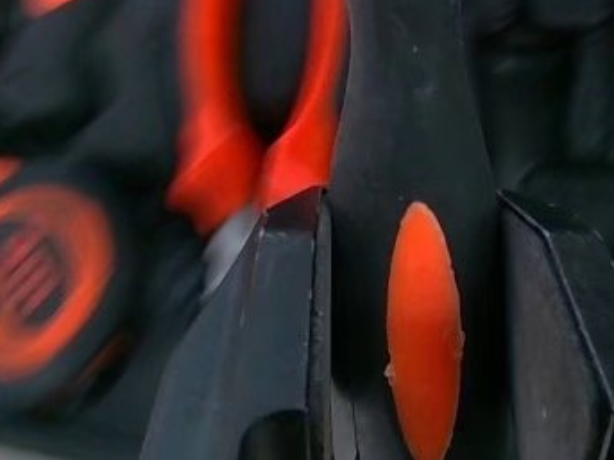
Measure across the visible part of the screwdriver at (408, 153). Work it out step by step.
Actual span ~ 2.0 cm
Edge pixels: (336, 155), (484, 152)
Apparent span = sqrt((484 - 336)**2 + (155 - 152)**2) = 148 px
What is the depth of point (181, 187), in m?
0.170
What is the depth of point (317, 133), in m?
0.162
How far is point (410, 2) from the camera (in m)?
0.099
